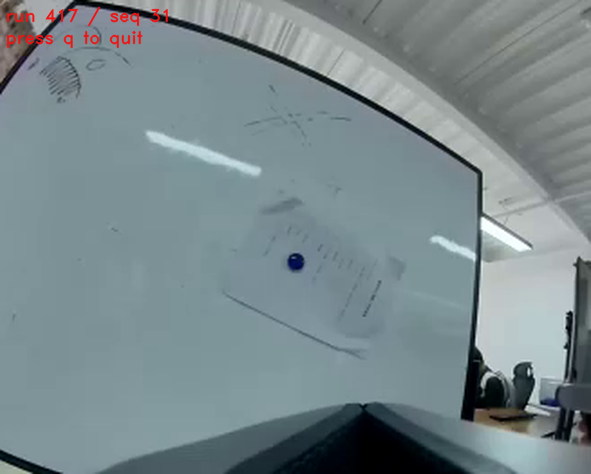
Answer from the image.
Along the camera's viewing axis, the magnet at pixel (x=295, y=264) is 48.6cm out.
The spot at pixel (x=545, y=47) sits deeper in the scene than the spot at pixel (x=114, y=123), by 47.4cm.
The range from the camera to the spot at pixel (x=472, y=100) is 142.6cm.
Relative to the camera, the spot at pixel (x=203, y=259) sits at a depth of 44.4cm.
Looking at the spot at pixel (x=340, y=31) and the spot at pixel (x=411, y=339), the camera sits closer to the spot at pixel (x=411, y=339).
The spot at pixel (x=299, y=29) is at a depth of 144.4cm.
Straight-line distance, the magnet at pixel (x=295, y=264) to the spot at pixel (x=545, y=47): 170.2cm.
